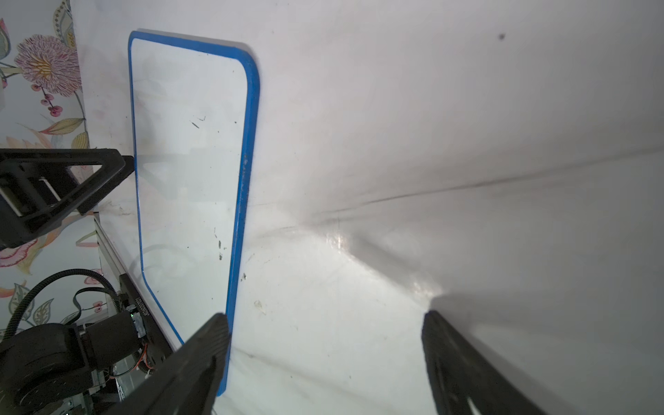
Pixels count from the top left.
the blue-framed whiteboard at <194, 84> fingertip range: 7 inches
